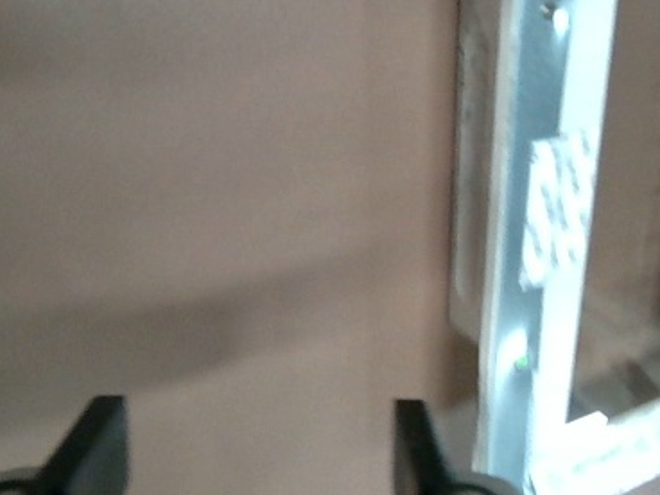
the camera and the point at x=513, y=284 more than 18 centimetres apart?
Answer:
Yes
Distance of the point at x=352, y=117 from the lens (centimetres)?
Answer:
22.0 centimetres
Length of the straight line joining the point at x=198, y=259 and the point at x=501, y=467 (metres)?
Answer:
0.145 metres
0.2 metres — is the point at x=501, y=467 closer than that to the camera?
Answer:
No
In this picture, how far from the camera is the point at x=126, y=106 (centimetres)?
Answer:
18.4 centimetres
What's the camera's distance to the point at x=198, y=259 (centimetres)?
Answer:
21.3 centimetres
